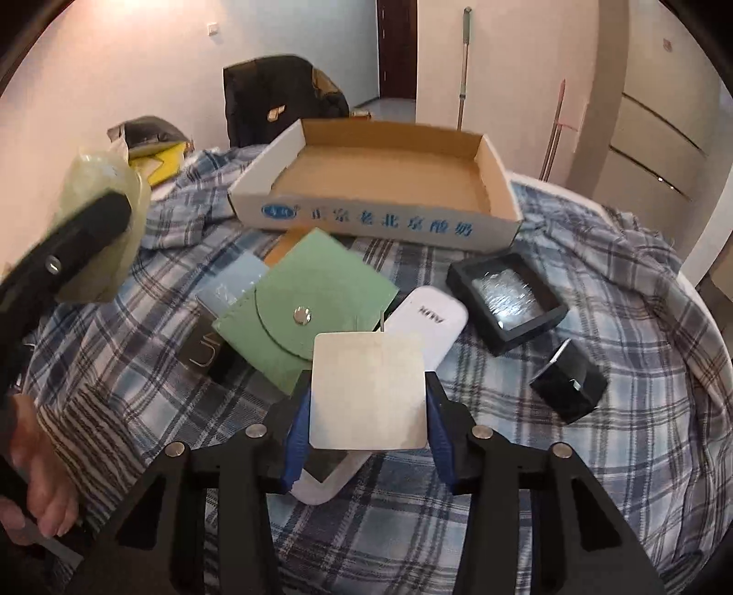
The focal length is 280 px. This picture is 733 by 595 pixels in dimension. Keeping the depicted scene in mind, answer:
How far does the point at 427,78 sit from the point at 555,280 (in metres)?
1.525

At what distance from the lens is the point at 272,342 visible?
0.143 metres

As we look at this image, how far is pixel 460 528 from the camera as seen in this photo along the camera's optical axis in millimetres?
101

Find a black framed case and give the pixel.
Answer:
(506,297)

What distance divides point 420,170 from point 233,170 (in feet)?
0.745

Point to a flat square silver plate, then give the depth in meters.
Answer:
(369, 389), 0.103 meters

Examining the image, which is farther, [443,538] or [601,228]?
[601,228]

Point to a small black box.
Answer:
[568, 384]

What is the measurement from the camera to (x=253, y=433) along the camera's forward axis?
0.237 feet

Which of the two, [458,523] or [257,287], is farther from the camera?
[257,287]

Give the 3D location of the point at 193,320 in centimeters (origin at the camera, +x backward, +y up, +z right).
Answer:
(-17.9, -1.1, -12.5)

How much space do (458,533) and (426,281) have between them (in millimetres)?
165

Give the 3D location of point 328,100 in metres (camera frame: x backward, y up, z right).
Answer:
(-1.086, 0.985, -0.178)

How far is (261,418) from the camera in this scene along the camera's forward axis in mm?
142

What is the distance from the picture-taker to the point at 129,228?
7.5 cm

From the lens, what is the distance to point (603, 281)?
0.641 feet

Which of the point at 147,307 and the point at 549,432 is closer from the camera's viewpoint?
the point at 549,432

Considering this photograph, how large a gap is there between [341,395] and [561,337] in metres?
0.161

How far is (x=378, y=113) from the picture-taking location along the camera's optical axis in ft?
9.257

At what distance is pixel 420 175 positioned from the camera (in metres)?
0.281

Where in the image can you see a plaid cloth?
(618, 320)

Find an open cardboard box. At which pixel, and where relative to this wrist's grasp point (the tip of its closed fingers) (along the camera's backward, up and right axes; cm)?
(366, 219), offset (-7.6, 10.1, 0.0)

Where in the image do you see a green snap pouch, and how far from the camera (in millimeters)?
(311, 293), 159 millimeters
